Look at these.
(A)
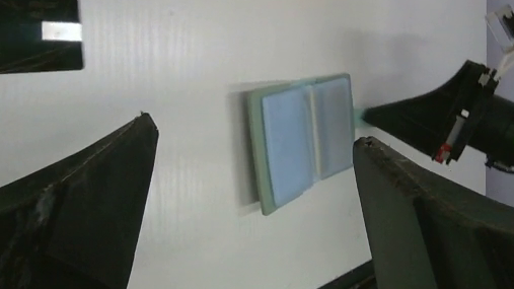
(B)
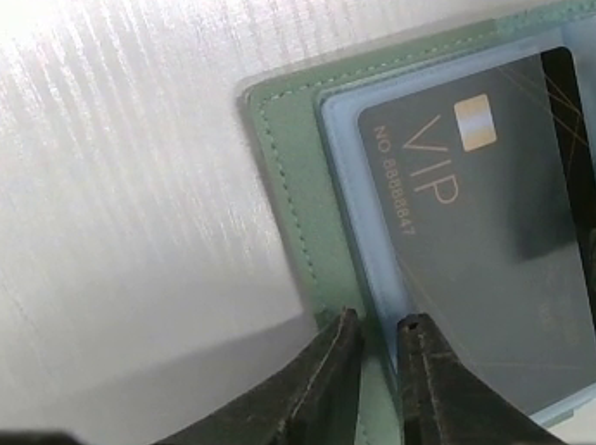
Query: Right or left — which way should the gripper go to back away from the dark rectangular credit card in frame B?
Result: left
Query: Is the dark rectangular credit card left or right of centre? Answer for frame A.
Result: left
